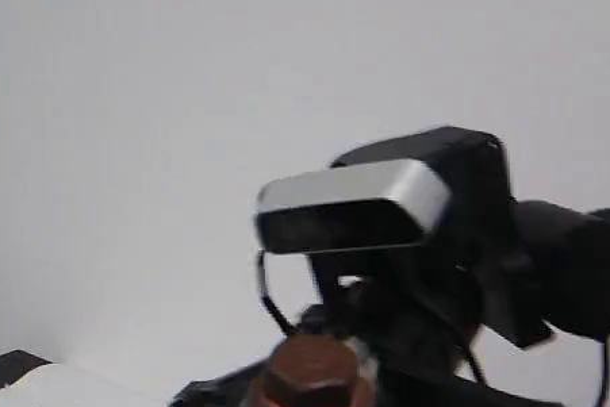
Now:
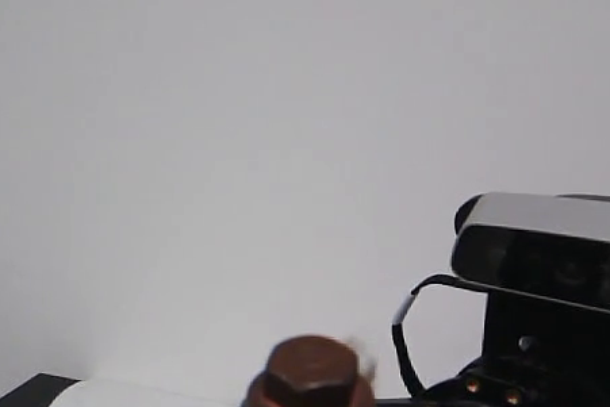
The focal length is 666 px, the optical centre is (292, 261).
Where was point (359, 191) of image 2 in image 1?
hidden
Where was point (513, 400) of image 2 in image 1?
moved
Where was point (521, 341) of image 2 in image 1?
moved
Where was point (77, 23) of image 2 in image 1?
[115, 37]
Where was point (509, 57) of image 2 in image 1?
hidden
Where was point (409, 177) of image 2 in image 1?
hidden
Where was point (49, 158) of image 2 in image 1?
[66, 152]
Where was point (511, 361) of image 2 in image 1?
moved
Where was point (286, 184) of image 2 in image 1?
hidden
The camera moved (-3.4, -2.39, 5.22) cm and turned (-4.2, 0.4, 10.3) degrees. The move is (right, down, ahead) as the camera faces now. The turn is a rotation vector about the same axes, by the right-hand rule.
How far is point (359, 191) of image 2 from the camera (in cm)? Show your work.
Same point in image 1: hidden, so can't triangulate
Depth by eye ≈ 66.5 cm
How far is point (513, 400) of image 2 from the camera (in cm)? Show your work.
Same point in image 1: it moved, so can't triangulate
Depth by eye ≈ 19.7 cm
